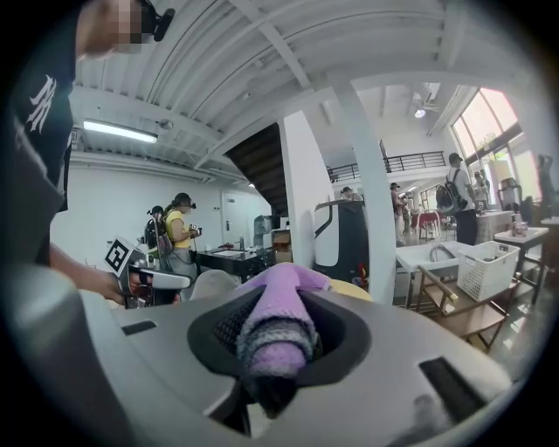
Q1. Tell me the distance between the camera and pixel [189, 146].
A1. 2.12m

Q2. Is the gap between the camera and pixel [271, 183] smaller than 1m? Write 1 for yes and 0 for no.
A2. 0

Q3. Work out whether pixel [319, 202] or the cloth at [277, 322] is the more distant one.
A3. pixel [319, 202]

Q4. Which has more distance from the camera: pixel [183, 187] or pixel [387, 210]?
A4. pixel [183, 187]

Q5. What is the depth value of pixel [290, 122]?
A5. 1.74m

